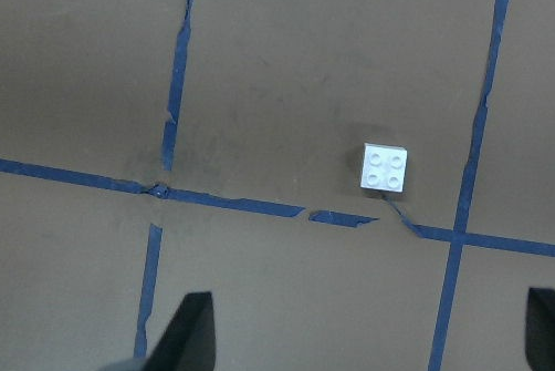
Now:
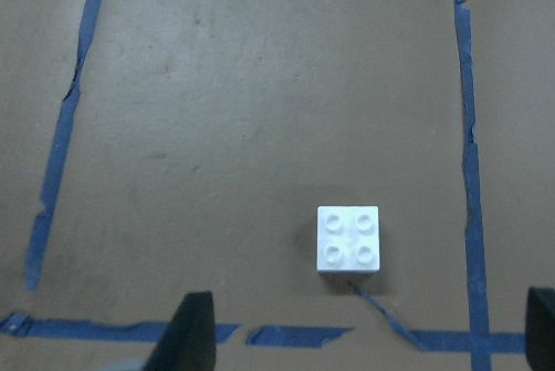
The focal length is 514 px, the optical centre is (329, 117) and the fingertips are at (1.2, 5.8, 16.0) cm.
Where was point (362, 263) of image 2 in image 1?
[390, 187]
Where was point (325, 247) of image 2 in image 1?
[368, 174]
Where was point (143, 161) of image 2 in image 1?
[241, 90]
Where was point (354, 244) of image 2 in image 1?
[387, 174]
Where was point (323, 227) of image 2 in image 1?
[368, 161]
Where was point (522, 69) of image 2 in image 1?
[539, 52]
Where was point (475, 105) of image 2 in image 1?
[494, 78]
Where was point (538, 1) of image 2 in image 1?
out of view
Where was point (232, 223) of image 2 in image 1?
[304, 142]
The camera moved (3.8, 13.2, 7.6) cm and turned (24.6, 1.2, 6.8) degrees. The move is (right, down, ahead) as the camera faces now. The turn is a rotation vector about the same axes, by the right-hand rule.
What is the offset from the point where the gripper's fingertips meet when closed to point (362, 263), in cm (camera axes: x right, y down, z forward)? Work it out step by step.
Match in image 1: (390, 187)
Lens distortion: small
Corrected for the turn = (390, 187) rotated by (-24.6, -1.2, -6.8) degrees = (412, 432)
Shift in y = 432 - 263 = 169 px
Pixels from centre = 432 - 117 = 315 px
Depth = (focal length * move down - pixels from centre * move ahead) / shift = (514 * 13.2 - 315 * 7.6) / 169 = (6784.8 - 2394) / 169 = 4390.8 / 169 = 26.0 cm
Right of the camera = (x - centre x) * depth / focal length = (362 - 329) * 26.0 / 514 = 1.7 cm
Down from the camera = (y - centre y) * depth / focal length = (263 - 117) * 26.0 / 514 = 7.4 cm
From the fingertips = (right, down, depth) - fingertips = (1.7, 7.4, 26.0) - (1.2, 5.8, 16.0) = (0.5, 1.6, 10.0) cm
Between the fingers? no
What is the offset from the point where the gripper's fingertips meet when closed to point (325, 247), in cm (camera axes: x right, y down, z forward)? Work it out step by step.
Match in image 1: (368, 174)
Lens distortion: small
Corrected for the turn = (368, 174) rotated by (-24.6, -1.2, -6.8) degrees = (384, 418)
Shift in y = 418 - 247 = 171 px
Pixels from centre = 418 - 117 = 301 px
Depth = (focal length * move down - pixels from centre * move ahead) / shift = (514 * 13.2 - 301 * 7.6) / 171 = (6784.8 - 2287.6) / 171 = 4497.2 / 171 = 26.3 cm
Right of the camera = (x - centre x) * depth / focal length = (325 - 329) * 26.3 / 514 = -0.2 cm
Down from the camera = (y - centre y) * depth / focal length = (247 - 117) * 26.3 / 514 = 6.7 cm
From the fingertips = (right, down, depth) - fingertips = (-0.2, 6.7, 26.3) - (1.2, 5.8, 16.0) = (-1.4, 0.9, 10.3) cm
Between the fingers? no
